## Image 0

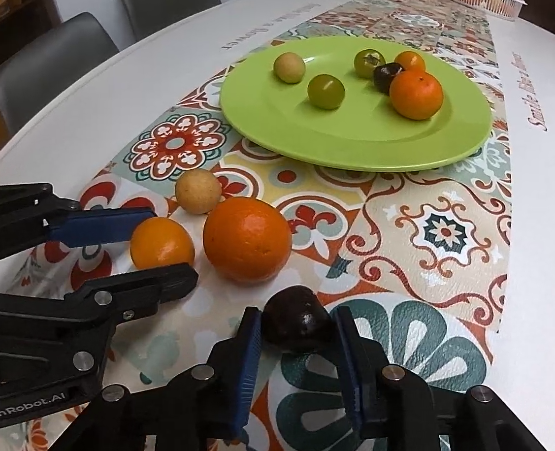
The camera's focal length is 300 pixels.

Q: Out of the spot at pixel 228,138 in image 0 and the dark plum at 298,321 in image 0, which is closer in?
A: the dark plum at 298,321 in image 0
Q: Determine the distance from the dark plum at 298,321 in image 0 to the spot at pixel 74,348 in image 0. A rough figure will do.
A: 0.08 m
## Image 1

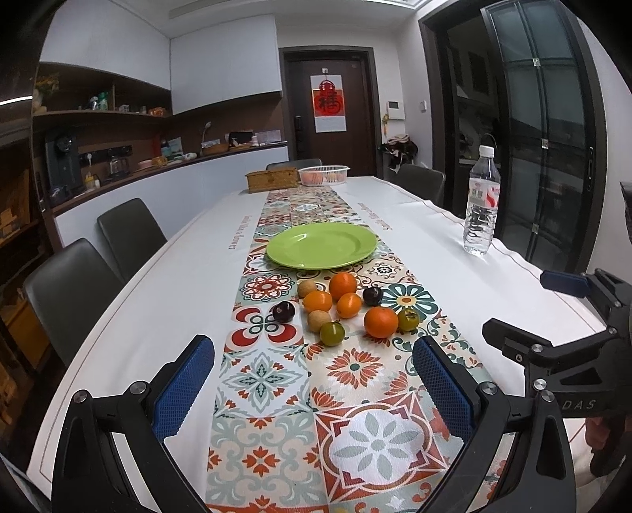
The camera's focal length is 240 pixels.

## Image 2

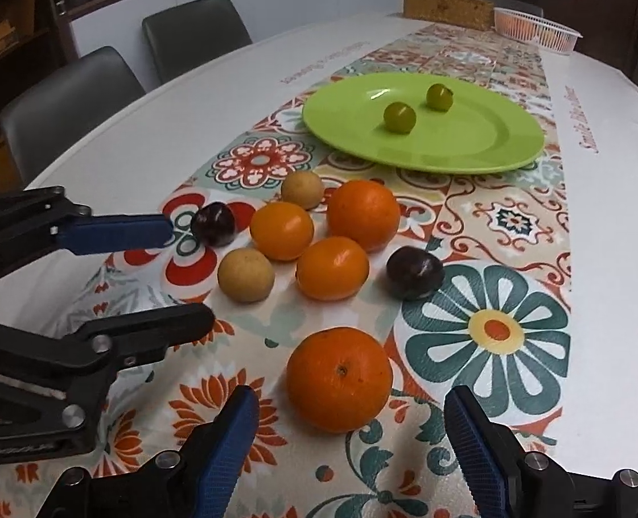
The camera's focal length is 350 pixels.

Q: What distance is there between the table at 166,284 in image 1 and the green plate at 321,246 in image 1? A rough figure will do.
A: 0.33 m
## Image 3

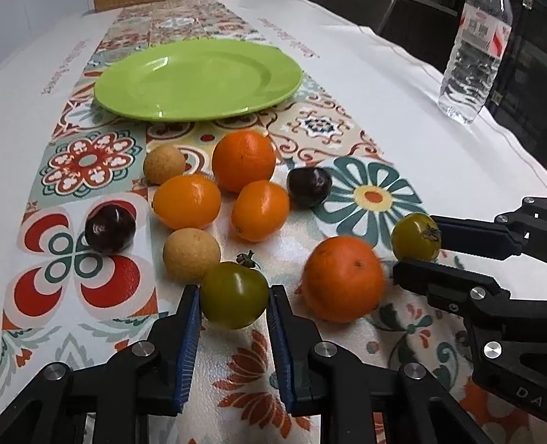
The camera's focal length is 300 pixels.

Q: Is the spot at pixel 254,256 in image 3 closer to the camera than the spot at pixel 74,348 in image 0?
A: no
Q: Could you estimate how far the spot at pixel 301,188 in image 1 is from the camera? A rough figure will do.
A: 1.11 m
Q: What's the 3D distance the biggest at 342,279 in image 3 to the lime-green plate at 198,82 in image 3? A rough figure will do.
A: 0.25 m
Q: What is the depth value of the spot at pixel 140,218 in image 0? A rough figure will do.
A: 0.15 m
